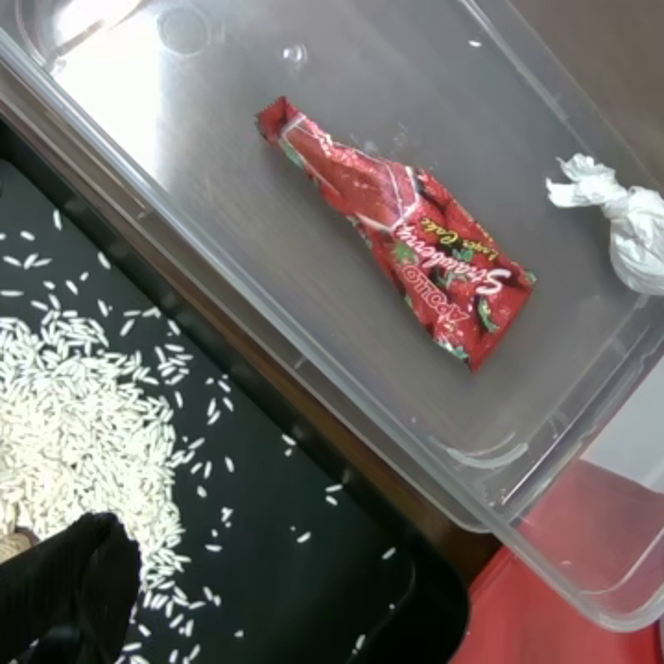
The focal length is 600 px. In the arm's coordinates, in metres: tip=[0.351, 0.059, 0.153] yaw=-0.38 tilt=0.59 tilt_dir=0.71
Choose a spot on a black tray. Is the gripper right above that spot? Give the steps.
Black tray: at (314, 592)
Spot straight below the gripper: (305, 438)
Gap right in the image ~ 0.005 m
Gap up in the image ~ -0.064 m
Image right, in the arm's axes = (cos(yaw), sin(yaw)) = (cos(-0.38), sin(-0.38)) = (0.929, -0.371)
Image up, in the arm's axes = (-sin(yaw), cos(yaw)) = (0.371, 0.929)
Move = gap right * image right + gap up * image up = 0.005 * (0.929, -0.371) + (-0.064) * (0.371, 0.929) = (-0.019, -0.061) m
Goal = tip + move = (0.351, 0.059) + (-0.019, -0.061) = (0.332, -0.002) m
Length of the move = sqrt((-0.019)**2 + (-0.061)**2) = 0.064 m
Lined up (within 0.02 m)? 0.064 >= 0.02, so no
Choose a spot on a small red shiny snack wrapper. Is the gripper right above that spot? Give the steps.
Small red shiny snack wrapper: at (462, 283)
Spot straight below the gripper: (305, 438)
Gap right in the image ~ 0.064 m
Gap up in the image ~ 0.066 m
Image right, in the arm's axes = (cos(yaw), sin(yaw)) = (cos(-0.38), sin(-0.38)) = (0.929, -0.371)
Image up, in the arm's axes = (-sin(yaw), cos(yaw)) = (0.371, 0.929)
Move = gap right * image right + gap up * image up = 0.064 * (0.929, -0.371) + 0.066 * (0.371, 0.929) = (0.084, 0.038) m
Goal = tip + move = (0.351, 0.059) + (0.084, 0.038) = (0.435, 0.097) m
Length of the move = sqrt(0.084**2 + 0.038**2) = 0.092 m
Lined up (within 0.02 m)? 0.092 >= 0.02, so no
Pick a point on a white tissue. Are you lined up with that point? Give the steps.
White tissue: at (653, 264)
Spot straight below the gripper: (305, 438)
Gap right in the image ~ 0.150 m
Gap up in the image ~ 0.077 m
Image right, in the arm's axes = (cos(yaw), sin(yaw)) = (cos(-0.38), sin(-0.38)) = (0.929, -0.371)
Image up, in the arm's axes = (-sin(yaw), cos(yaw)) = (0.371, 0.929)
Move = gap right * image right + gap up * image up = 0.150 * (0.929, -0.371) + 0.077 * (0.371, 0.929) = (0.168, 0.016) m
Goal = tip + move = (0.351, 0.059) + (0.168, 0.016) = (0.519, 0.075) m
Length of the move = sqrt(0.168**2 + 0.016**2) = 0.169 m
Lined up (within 0.02 m)? 0.169 >= 0.02, so no
